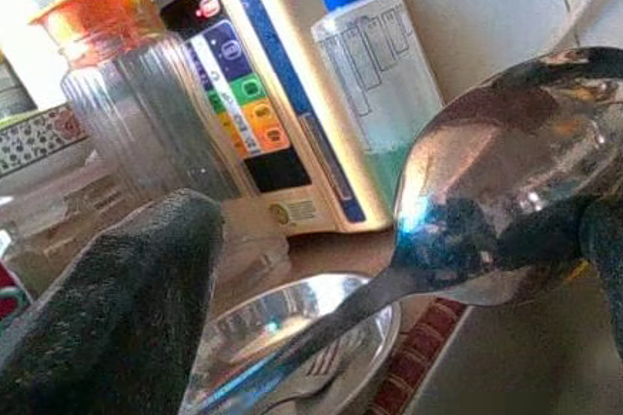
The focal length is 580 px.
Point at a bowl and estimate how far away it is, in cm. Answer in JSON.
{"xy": [14, 154], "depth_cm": 42.3}
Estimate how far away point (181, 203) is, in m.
0.093
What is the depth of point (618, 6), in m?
0.427
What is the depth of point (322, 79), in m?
0.384
